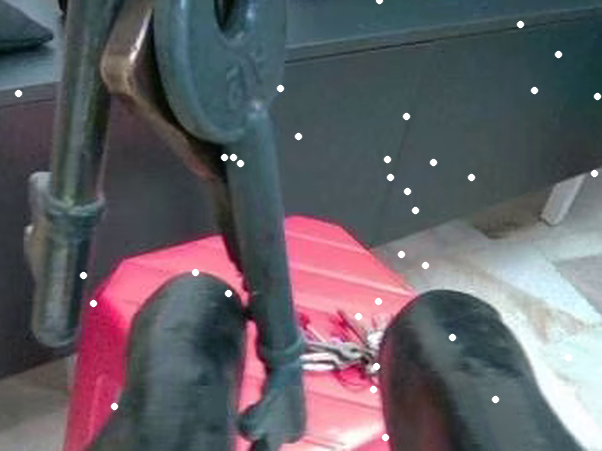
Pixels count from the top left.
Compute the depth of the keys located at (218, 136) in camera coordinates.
The depth is 109 mm.
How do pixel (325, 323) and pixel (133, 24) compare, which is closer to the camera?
Pixel (133, 24) sits closer.
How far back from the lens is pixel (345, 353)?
Depth: 591 mm.
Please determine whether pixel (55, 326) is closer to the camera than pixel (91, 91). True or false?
False.
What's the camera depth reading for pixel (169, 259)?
Approximately 665 mm.
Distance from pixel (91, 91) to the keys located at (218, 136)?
~21 mm
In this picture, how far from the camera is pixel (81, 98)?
113 mm from the camera.
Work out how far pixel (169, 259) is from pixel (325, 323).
Roughly 153 mm in a straight line.
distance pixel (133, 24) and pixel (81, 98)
About 18 mm apart.
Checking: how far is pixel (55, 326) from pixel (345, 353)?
466 mm or so.
